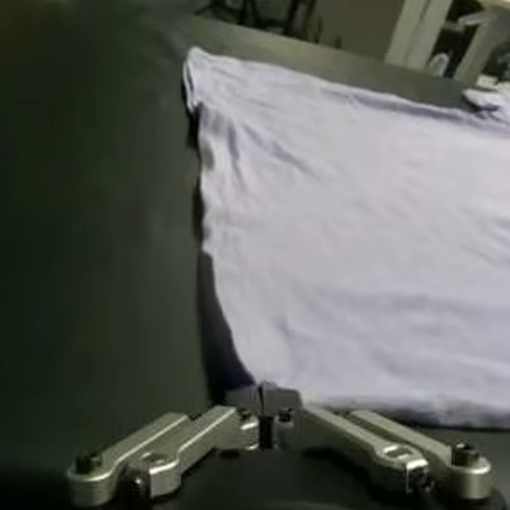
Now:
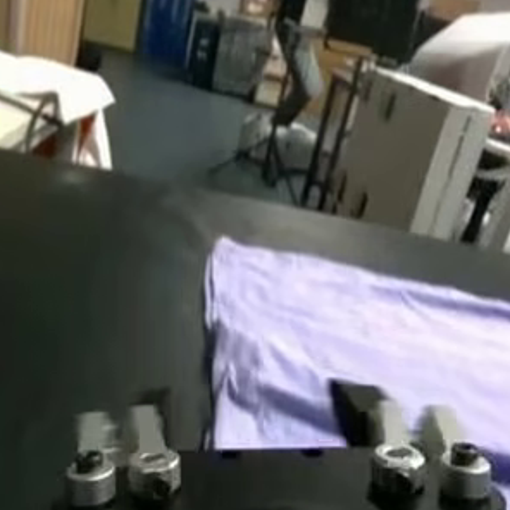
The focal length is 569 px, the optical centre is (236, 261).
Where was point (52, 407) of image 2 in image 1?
[64, 152]
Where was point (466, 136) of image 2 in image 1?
out of view
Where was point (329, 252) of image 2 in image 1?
[291, 65]
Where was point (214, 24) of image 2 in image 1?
out of view
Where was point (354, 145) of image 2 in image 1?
out of view
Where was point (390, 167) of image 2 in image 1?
[364, 12]
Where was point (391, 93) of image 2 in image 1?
out of view
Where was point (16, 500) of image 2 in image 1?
[46, 200]
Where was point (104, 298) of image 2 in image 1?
[95, 86]
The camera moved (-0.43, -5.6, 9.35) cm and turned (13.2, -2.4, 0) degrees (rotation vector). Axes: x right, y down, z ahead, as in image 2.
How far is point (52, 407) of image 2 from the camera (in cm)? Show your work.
Same point in image 1: (64, 152)
Lens distortion: small
Without the rotation = (64, 152) rotated by (-13.2, 2.4, 0) degrees = (92, 285)
Disparity in y = 285 - 407 = -122 px
Pixels from centre = 285 - 261 = 24 px
Depth = (focal length · move down - pixels from centre · move ahead) / disparity = (569 · (-5.6) - 24 · 9.35) / (-122) = (-3186.4 - 224.4) / (-122) = -3410.8 / (-122) = 28.0 cm
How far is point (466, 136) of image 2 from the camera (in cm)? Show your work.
Same point in image 1: out of view, so can't triangulate
Depth by eye ≈ 128.8 cm
